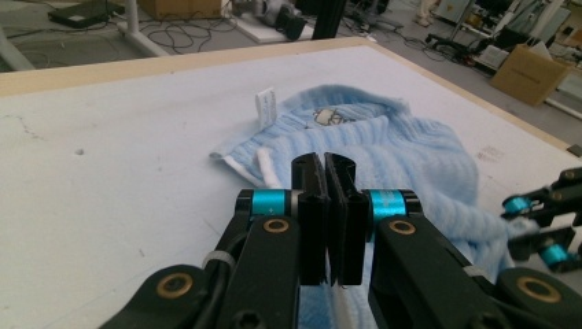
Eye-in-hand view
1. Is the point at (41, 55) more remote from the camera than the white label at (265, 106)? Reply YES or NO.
YES
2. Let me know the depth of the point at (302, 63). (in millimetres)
Depth: 436 millimetres.
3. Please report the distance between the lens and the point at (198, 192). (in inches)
Its depth is about 8.5 inches.
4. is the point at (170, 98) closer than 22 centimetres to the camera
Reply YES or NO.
NO
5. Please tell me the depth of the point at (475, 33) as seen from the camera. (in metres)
3.272 metres.
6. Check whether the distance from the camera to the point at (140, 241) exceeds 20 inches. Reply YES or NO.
NO
